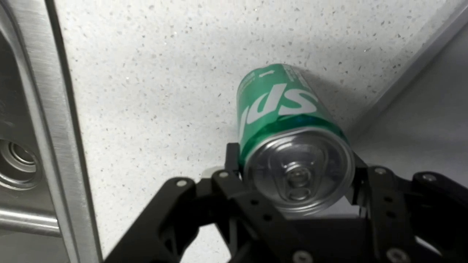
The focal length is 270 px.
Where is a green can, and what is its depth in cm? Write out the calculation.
Position in the image: (296, 159)
Opposite edges: (242, 173), (327, 111)
Span in the image = sqrt((327 - 242)^2 + (173 - 111)^2) = 105 px
Real span ≈ 5.6 cm
Depth = focal length * real span / span in the image = 270 * 5.6 / 105 = 14.4 cm
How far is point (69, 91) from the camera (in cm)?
24.1
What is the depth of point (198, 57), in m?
0.22
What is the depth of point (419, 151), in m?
0.24
